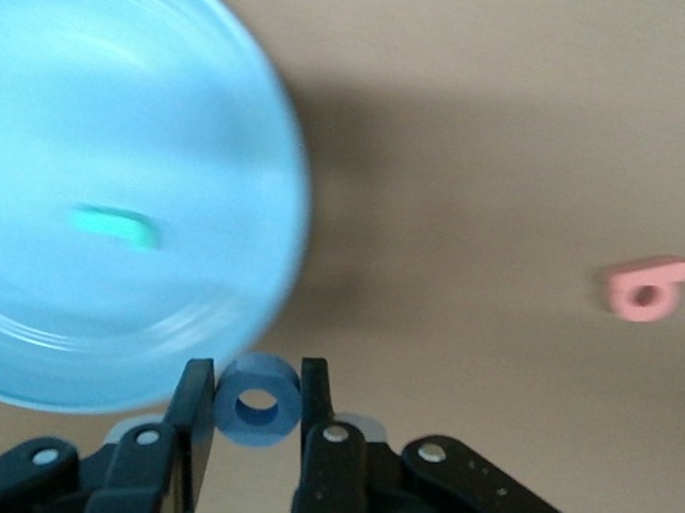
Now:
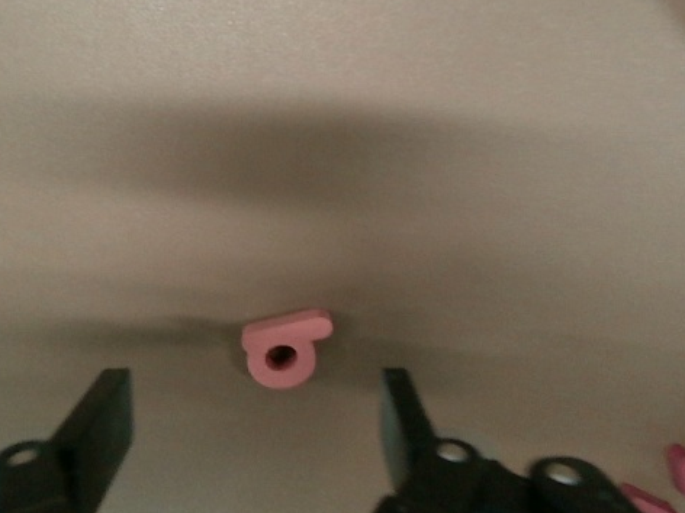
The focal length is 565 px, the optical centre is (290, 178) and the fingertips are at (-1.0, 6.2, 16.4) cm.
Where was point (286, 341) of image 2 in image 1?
[649, 282]
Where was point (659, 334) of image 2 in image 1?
out of view
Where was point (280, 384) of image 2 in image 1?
[643, 318]
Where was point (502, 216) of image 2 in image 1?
out of view
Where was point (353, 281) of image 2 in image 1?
out of view
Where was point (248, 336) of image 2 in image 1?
[613, 278]
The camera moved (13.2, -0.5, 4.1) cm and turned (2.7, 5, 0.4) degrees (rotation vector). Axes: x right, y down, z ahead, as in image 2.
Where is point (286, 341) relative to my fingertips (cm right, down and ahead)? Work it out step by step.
Same point in image 1: (649, 282)
Lens distortion: small
With the camera's turn undone = (649, 282) rotated by (-2.7, -5, -0.4) degrees = (587, 302)
Parallax in x = 587 - 286 = 301 px
Pixels from centre = 587 - 290 = 297 px
Depth = (focal length × move right - pixels from centre × move ahead) / parallax = (565 × 13.2 - 297 × 4.1) / 301 = (7458 - 1217.7) / 301 = 6240.3 / 301 = 20.7 cm
Right of the camera = (x - centre x) × depth / focal length = (286 - 290) × 20.7 / 565 = -0.1 cm
Down from the camera = (y - centre y) × depth / focal length = (341 - 178) × 20.7 / 565 = 6.0 cm
From the fingertips = (right, down, depth) - fingertips = (-0.1, 6.0, 20.7) - (-1.0, 6.2, 16.4) = (0.9, -0.2, 4.3) cm
Between the fingers? no
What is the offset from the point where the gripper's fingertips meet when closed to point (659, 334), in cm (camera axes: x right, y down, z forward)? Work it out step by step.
Same point in image 1: out of view, so can't triangulate
Depth by eye ≈ 21.5 cm
Right of the camera ≈ 14.2 cm
Down from the camera ≈ 6.0 cm
From the fingertips = (right, down, depth) - fingertips = (14.2, 6.0, 21.5) - (-1.0, 6.2, 16.4) = (15.2, -0.2, 5.1) cm
Between the fingers? no
